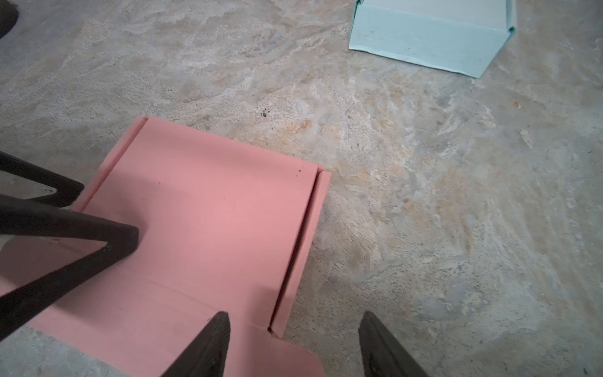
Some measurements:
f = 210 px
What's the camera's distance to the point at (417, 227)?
That's 0.174 meters.
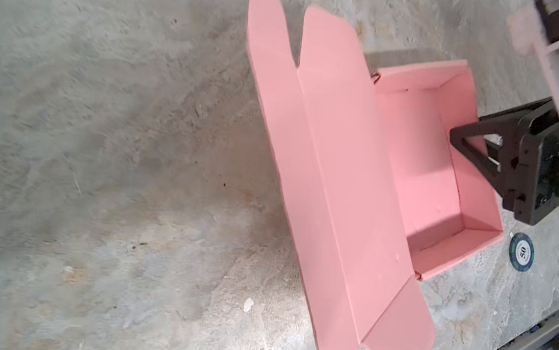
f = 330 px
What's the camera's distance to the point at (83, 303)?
That's 0.209 meters.
